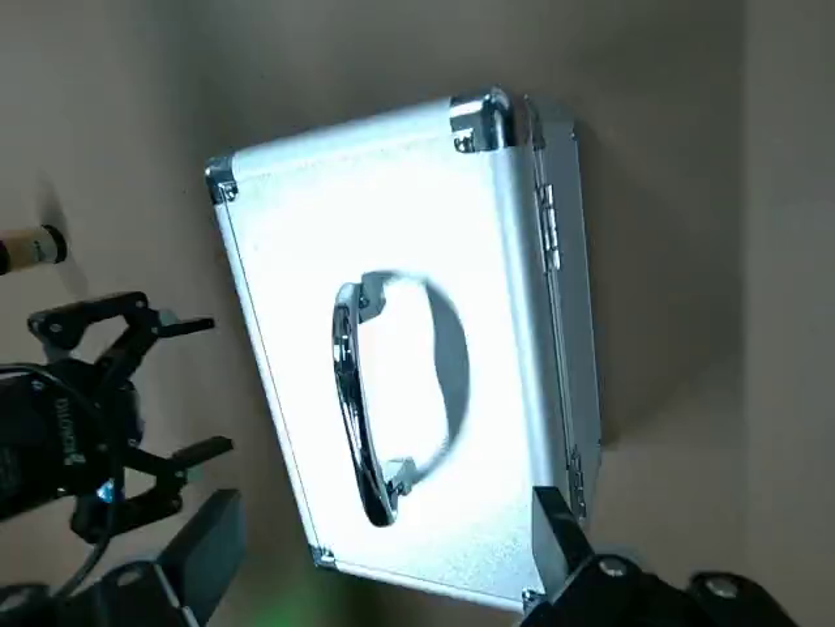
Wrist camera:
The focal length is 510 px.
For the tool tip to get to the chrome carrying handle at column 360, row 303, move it 1.8 cm to the left, 5.1 cm up and 7.7 cm forward.
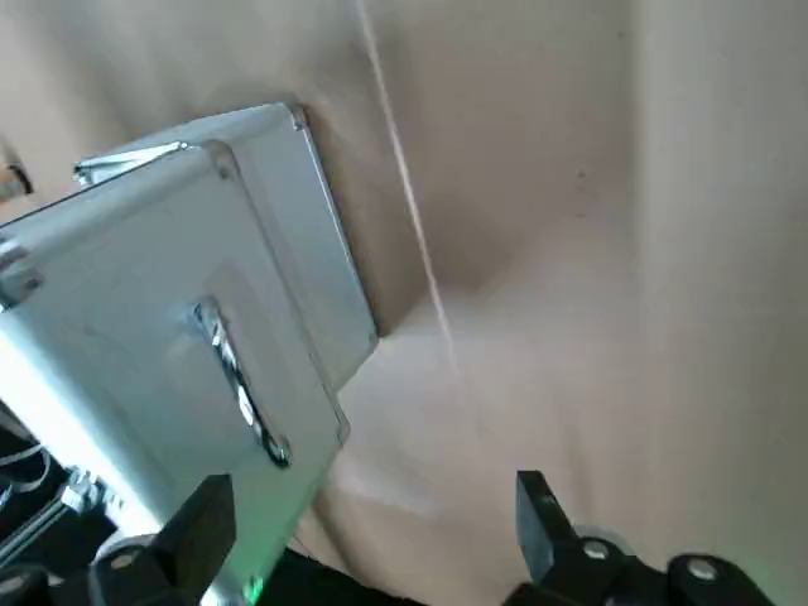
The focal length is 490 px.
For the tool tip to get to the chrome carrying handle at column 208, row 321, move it 10.7 cm to the left, 3.0 cm up and 13.3 cm forward.
